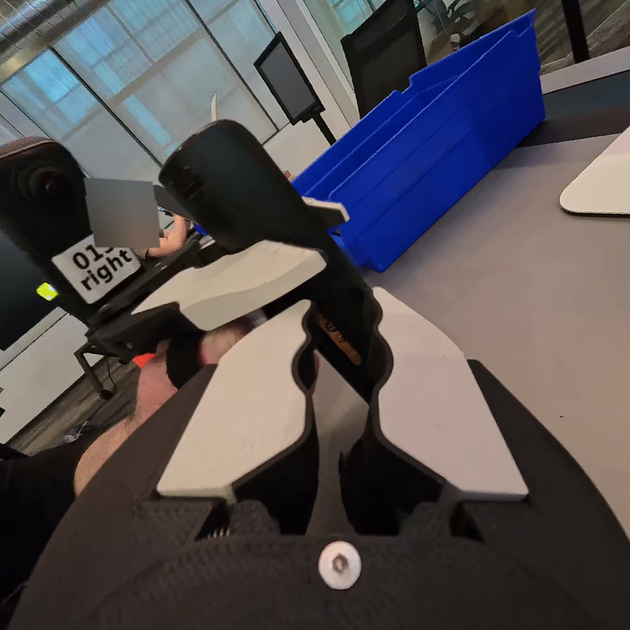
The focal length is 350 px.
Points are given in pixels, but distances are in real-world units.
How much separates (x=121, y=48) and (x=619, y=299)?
5548 mm

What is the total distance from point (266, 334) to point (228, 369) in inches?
0.68

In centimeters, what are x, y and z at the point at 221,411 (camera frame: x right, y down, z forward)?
(-2.1, 2.2, 7.9)

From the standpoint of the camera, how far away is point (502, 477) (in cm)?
6.2

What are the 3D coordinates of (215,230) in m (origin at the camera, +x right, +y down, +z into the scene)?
(-0.037, -0.031, 0.136)

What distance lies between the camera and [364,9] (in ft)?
15.077

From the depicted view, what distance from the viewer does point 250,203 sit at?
0.405 ft

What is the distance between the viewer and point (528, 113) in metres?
0.369

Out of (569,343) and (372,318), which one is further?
(569,343)

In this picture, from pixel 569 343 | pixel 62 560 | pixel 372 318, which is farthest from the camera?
pixel 569 343

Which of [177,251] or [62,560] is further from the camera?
[177,251]

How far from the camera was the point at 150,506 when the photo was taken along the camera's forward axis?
2.41 inches

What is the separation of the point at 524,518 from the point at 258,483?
0.155 feet

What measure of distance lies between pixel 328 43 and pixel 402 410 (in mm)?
5693

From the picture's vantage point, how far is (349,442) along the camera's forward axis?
0.764 ft

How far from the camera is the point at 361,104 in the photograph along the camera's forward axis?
4.664 ft

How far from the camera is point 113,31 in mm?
4157

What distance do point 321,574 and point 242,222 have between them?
0.355 feet

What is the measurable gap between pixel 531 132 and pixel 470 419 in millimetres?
440

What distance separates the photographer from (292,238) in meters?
0.128

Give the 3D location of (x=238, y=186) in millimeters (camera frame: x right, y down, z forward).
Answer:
(-26, -43, 122)

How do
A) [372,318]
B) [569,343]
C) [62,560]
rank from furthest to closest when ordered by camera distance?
1. [569,343]
2. [372,318]
3. [62,560]
